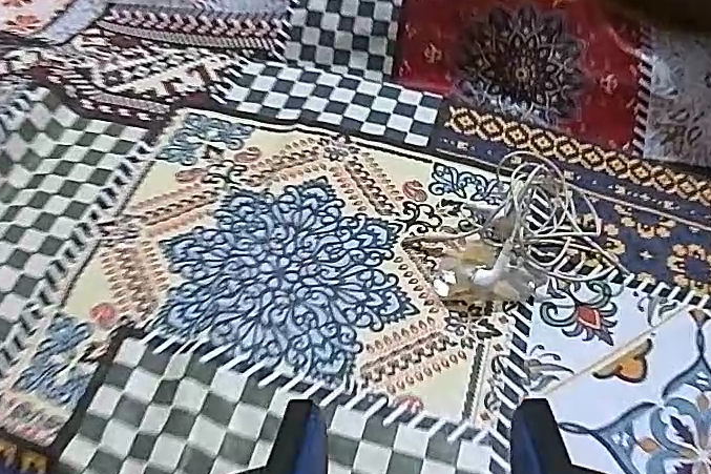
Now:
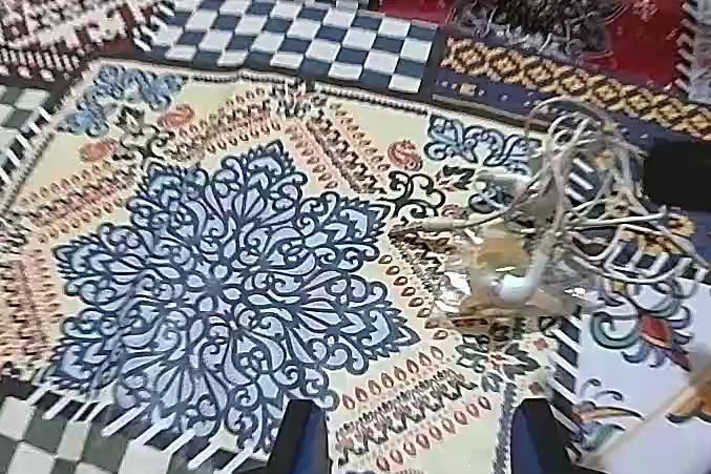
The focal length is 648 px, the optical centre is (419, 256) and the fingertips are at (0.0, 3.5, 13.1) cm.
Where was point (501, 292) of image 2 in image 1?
[477, 284]
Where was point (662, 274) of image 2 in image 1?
[596, 279]
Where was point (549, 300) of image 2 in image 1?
[510, 290]
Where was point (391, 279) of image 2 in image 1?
[401, 272]
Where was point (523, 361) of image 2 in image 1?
[490, 329]
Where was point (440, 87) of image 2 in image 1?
[442, 143]
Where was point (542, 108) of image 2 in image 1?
[514, 160]
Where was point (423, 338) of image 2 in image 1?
[422, 311]
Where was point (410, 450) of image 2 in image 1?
[410, 381]
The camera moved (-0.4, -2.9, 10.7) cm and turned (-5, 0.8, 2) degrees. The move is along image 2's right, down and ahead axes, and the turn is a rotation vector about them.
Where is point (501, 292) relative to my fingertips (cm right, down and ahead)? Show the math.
Match in image 1: (477, 284)
Lens distortion: small
With the camera's turn undone = (477, 284) rotated by (5, -0.8, -2) degrees = (468, 226)
Parallax in y = 226 - 292 = -66 px
Pixels from centre = 226 - 256 = -30 px
Depth = (focal length · move down - pixels from centre · move ahead) / parallax = (648 · (-2.9) - (-30) · 10.7) / (-66) = (-1879.2 - (-321)) / (-66) = -1558.2 / (-66) = 23.6 cm
Right of the camera = (x - centre x) · depth / focal length = (501 - 419) · 23.6 / 648 = 3.0 cm
Down from the camera = (y - centre y) · depth / focal length = (292 - 256) · 23.6 / 648 = 1.3 cm
Offset = (right, down, depth) - fingertips = (3.0, 1.3, 23.6) - (0.0, 3.5, 13.1) = (3.0, -2.2, 10.5) cm
Between the fingers? no
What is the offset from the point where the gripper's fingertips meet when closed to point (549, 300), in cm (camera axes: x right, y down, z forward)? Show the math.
Match in image 1: (510, 290)
Lens distortion: small
With the camera's turn undone = (510, 290) rotated by (5, -0.8, -2) degrees = (501, 230)
Parallax in y = 230 - 300 = -70 px
Pixels from centre = 230 - 256 = -26 px
Depth = (focal length · move down - pixels from centre · move ahead) / parallax = (648 · (-2.9) - (-26) · 10.7) / (-70) = (-1879.2 - (-278.2)) / (-70) = -1601 / (-70) = 22.9 cm
Right of the camera = (x - centre x) · depth / focal length = (549 - 419) · 22.9 / 648 = 4.6 cm
Down from the camera = (y - centre y) · depth / focal length = (300 - 256) · 22.9 / 648 = 1.6 cm
Offset = (right, down, depth) - fingertips = (4.6, 1.6, 22.9) - (0.0, 3.5, 13.1) = (4.6, -1.9, 9.8) cm
Between the fingers? no
